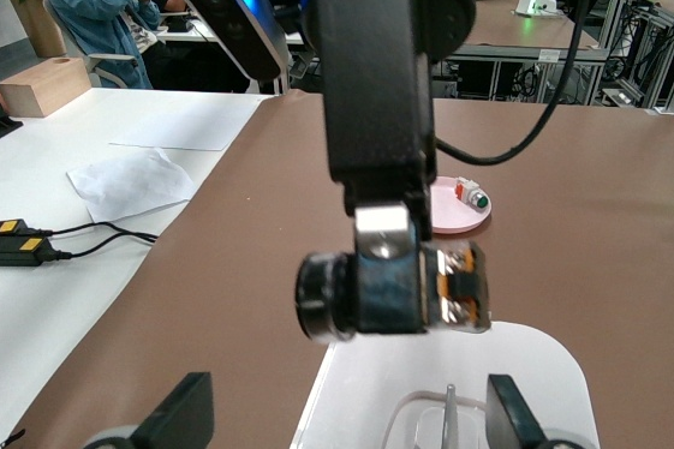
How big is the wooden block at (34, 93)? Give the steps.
Physical span ≈ 24.2 cm
Edge pixels: (7, 106), (86, 70)
Apparent span = √((86 - 7)² + (106 - 70)²) = 87 px
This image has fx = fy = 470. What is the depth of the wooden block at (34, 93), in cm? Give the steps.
Distance = focal length · physical span / apparent span = 470 · 24.2 / 87 = 130.7 cm
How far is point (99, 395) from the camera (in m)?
0.558
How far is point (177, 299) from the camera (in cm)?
69.5
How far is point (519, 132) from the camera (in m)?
1.207
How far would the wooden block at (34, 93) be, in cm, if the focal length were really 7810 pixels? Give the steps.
Distance = focal length · physical span / apparent span = 7810 · 24.2 / 87 = 2172.4 cm
